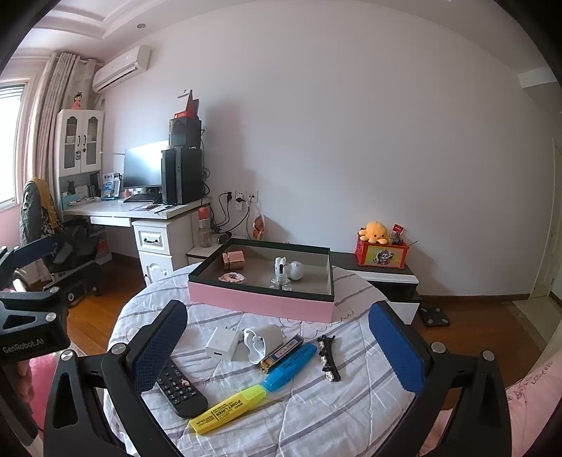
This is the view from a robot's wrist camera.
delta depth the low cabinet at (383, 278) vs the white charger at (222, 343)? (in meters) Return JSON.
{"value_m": 0.859}
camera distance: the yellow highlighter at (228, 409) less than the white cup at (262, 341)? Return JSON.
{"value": true}
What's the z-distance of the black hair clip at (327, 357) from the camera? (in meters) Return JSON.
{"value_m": 0.272}
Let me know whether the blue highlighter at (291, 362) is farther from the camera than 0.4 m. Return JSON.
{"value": false}
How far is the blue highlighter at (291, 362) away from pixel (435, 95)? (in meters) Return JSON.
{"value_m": 1.853}
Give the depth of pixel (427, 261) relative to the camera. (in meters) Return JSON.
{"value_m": 1.384}
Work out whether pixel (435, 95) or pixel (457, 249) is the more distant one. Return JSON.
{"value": "pixel (457, 249)"}
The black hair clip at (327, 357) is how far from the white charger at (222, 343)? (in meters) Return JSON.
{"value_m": 0.152}
